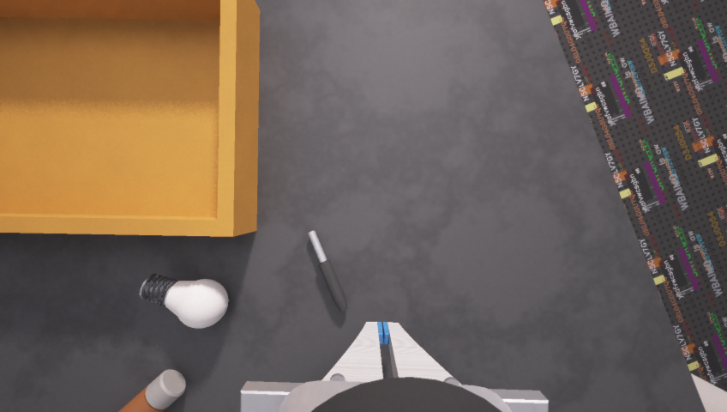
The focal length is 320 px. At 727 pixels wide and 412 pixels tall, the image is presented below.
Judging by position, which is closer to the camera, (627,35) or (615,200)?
(615,200)

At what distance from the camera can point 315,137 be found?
177 millimetres

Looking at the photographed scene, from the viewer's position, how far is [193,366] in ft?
0.58

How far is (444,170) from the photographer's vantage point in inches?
6.96

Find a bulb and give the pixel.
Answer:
(188,299)

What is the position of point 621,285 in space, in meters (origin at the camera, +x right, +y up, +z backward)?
(0.142, -0.044, -0.177)

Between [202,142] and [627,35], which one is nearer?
[202,142]

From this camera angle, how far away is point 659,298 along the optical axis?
0.579 feet

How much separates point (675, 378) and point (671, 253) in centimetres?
100.1

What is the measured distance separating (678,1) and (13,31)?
1.37 meters

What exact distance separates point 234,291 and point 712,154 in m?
1.28

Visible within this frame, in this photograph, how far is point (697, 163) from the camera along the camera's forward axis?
89.8cm

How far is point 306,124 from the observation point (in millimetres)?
177

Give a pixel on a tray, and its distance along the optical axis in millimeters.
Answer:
(129, 117), 175 millimeters

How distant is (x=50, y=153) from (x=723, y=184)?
1.38 m

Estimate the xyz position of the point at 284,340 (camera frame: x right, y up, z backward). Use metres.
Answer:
(-0.044, -0.074, -0.178)

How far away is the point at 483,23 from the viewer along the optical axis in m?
0.18

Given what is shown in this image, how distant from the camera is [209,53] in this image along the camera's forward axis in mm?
174
